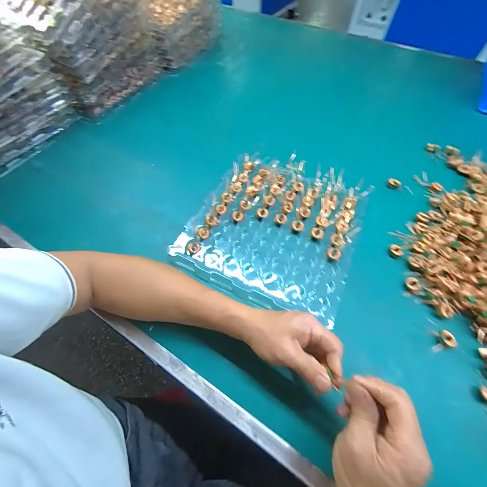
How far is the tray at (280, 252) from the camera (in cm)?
43.0
